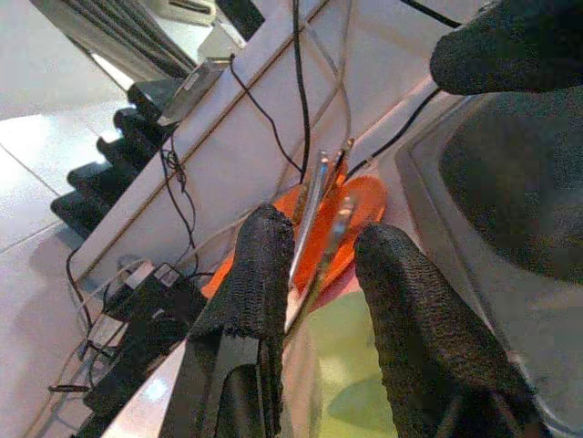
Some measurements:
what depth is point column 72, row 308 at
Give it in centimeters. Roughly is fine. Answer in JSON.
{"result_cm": 69}
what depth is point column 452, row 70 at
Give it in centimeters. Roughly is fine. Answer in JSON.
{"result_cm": 12}
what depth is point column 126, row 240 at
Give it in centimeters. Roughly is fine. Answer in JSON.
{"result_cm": 68}
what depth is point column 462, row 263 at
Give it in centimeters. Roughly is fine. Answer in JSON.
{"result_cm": 21}
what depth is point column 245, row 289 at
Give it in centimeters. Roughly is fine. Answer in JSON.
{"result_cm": 7}
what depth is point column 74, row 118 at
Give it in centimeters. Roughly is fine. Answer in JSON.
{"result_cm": 101}
